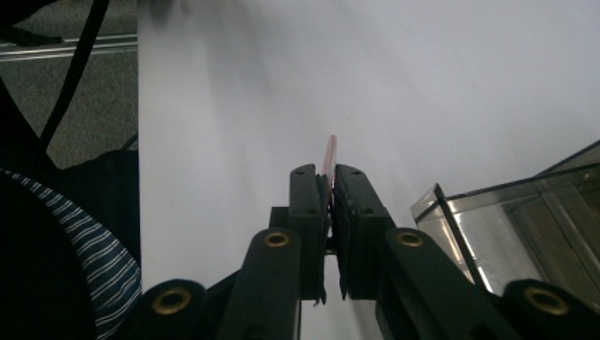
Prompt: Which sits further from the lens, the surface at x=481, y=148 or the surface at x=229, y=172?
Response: the surface at x=481, y=148

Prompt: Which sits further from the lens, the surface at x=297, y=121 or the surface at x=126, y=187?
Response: the surface at x=126, y=187

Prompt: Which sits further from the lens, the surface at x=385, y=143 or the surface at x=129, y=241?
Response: the surface at x=129, y=241

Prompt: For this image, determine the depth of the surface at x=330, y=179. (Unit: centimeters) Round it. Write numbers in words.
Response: nine centimetres

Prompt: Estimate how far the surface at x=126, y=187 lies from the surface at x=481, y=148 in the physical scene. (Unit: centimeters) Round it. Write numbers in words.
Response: twenty-eight centimetres

